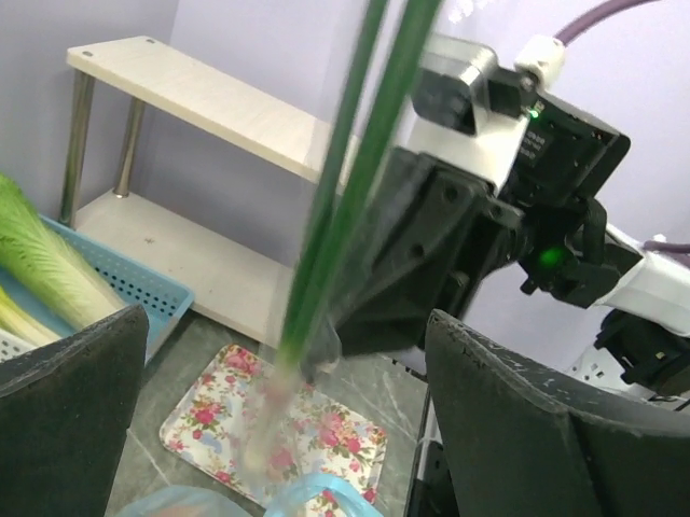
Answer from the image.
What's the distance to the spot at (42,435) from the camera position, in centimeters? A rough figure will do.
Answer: 8 cm
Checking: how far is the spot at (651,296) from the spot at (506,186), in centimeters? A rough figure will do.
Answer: 21 cm
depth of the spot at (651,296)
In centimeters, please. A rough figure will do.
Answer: 42 cm
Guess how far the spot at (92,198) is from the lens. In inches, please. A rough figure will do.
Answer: 31 in
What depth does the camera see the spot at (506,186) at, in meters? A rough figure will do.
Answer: 0.30 m
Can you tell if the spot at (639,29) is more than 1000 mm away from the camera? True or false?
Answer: false
